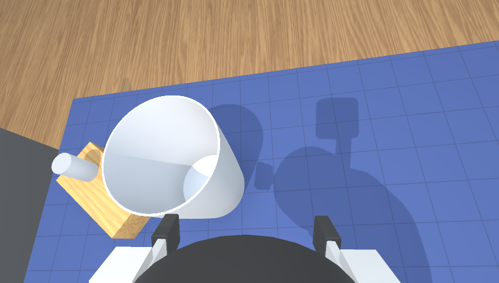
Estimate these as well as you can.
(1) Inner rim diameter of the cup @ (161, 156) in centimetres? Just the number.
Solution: 9.5
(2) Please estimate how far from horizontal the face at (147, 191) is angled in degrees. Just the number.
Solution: 86
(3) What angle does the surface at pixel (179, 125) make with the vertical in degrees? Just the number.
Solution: 4
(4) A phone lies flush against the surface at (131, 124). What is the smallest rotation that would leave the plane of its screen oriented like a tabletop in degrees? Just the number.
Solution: 88
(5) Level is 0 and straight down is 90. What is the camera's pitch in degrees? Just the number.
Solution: 66
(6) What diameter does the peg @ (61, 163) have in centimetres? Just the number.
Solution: 2.4
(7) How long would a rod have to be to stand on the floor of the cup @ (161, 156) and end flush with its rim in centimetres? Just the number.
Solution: 13.0
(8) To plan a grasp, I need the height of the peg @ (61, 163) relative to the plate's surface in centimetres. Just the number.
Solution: 4.1
